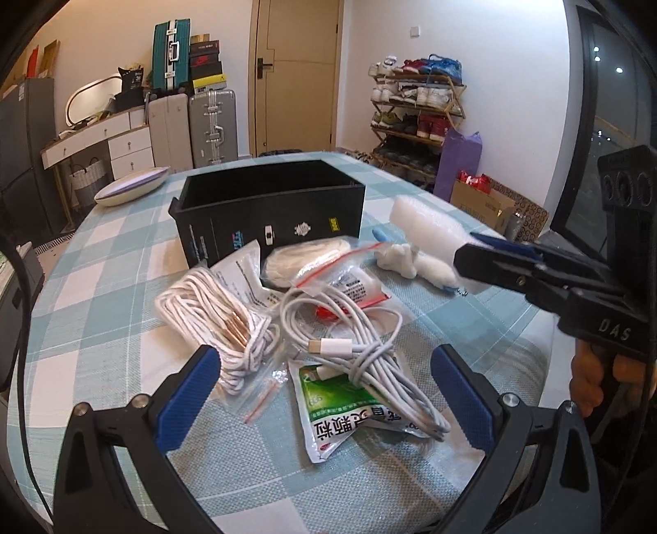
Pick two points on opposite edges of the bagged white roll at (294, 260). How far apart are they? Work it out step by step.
Actual span ~ 6.6 cm
Edge pixels: (264, 278), (334, 237)
Span in pixels = sqrt((334 - 264)**2 + (278 - 237)**2) = 81 px
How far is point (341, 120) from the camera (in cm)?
234.9
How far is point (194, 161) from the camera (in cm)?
156.5
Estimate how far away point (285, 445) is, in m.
0.116
